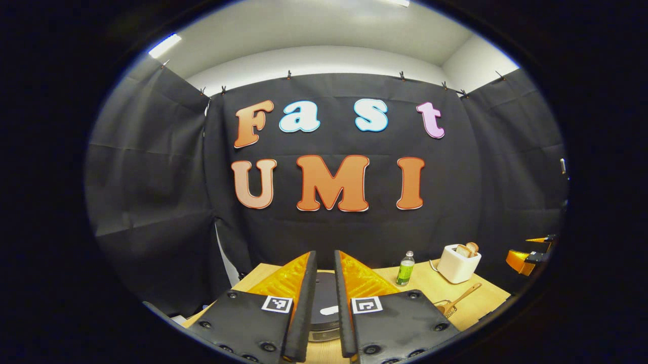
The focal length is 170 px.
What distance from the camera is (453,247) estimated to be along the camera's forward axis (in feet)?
1.714

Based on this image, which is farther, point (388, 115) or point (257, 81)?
point (257, 81)

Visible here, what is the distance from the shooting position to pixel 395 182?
75.6 centimetres

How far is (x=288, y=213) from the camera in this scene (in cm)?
85.7

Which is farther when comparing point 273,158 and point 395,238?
point 273,158

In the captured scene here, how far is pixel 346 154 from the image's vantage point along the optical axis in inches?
31.29

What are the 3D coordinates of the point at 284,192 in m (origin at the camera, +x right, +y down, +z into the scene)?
(-0.213, 0.052, 0.856)

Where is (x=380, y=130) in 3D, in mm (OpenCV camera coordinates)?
(298, -320, 762)

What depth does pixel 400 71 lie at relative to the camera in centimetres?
71.5

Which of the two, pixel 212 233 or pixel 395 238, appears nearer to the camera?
pixel 395 238

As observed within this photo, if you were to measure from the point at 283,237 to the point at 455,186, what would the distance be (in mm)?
1037

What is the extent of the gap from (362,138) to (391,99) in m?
0.331

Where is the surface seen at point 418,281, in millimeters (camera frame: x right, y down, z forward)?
(449, 522, 531)

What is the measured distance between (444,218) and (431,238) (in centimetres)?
15.0

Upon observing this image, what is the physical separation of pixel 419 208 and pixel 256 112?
1164 millimetres

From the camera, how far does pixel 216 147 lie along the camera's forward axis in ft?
3.044

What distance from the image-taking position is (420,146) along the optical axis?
28.26 inches

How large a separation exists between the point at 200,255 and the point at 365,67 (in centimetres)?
174.4

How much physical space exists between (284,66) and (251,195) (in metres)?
1.043

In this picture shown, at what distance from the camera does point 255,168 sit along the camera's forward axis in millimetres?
886

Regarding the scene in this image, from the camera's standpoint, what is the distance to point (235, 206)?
0.965m
